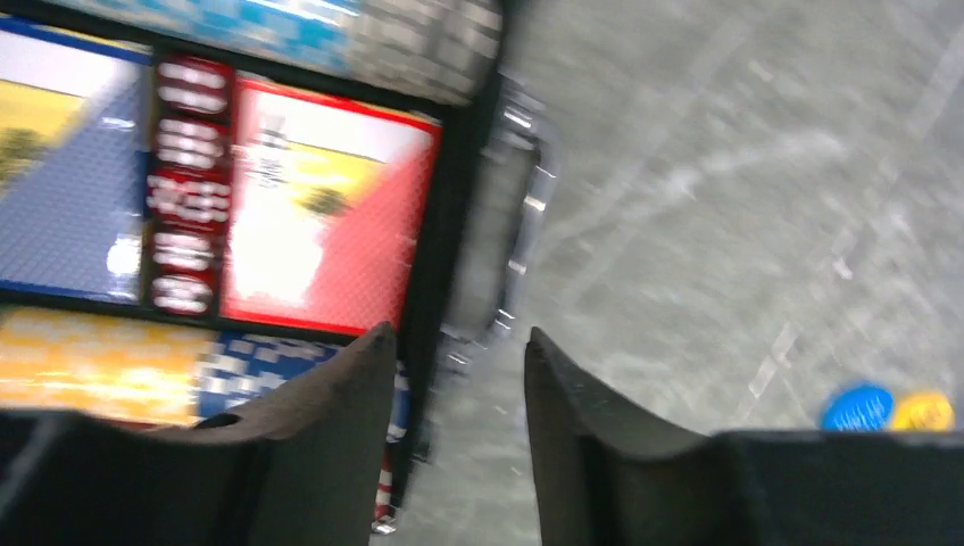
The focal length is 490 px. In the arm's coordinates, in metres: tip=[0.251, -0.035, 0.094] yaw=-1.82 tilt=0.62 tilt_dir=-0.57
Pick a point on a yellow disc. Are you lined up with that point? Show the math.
Yellow disc: at (925, 410)
Going straight down, the gripper lands at: (439, 284)
Offset right in the picture ≈ 0.326 m
Offset up in the picture ≈ -0.118 m
Picture right, in the arm's axes = (cos(yaw), sin(yaw)) = (cos(-1.82), sin(-1.82)) = (-0.247, -0.969)
Picture up, in the arm's axes = (-sin(yaw), cos(yaw)) = (0.969, -0.247)
Move = offset right × picture right + offset up × picture up = 0.326 × (-0.247, -0.969) + (-0.118) × (0.969, -0.247) = (-0.195, -0.287) m
Goal = tip + move = (0.251, -0.035) + (-0.195, -0.287) = (0.056, -0.322) m
Distance to move = √((-0.195)² + (-0.287)²) = 0.347 m
Lined up (within 0.02 m)? 0.347 ≥ 0.02, so no
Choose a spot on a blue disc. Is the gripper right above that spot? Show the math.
Blue disc: at (862, 406)
Going straight down, the gripper lands at: (439, 284)
Offset right in the picture ≈ 0.272 m
Offset up in the picture ≈ -0.109 m
Picture right, in the arm's axes = (cos(yaw), sin(yaw)) = (cos(-1.82), sin(-1.82)) = (-0.247, -0.969)
Picture up, in the arm's axes = (-sin(yaw), cos(yaw)) = (0.969, -0.247)
Move = offset right × picture right + offset up × picture up = 0.272 × (-0.247, -0.969) + (-0.109) × (0.969, -0.247) = (-0.173, -0.237) m
Goal = tip + move = (0.251, -0.035) + (-0.173, -0.237) = (0.078, -0.272) m
Distance to move = √((-0.173)² + (-0.237)²) = 0.293 m
Lined up (within 0.02 m)? 0.293 ≥ 0.02, so no
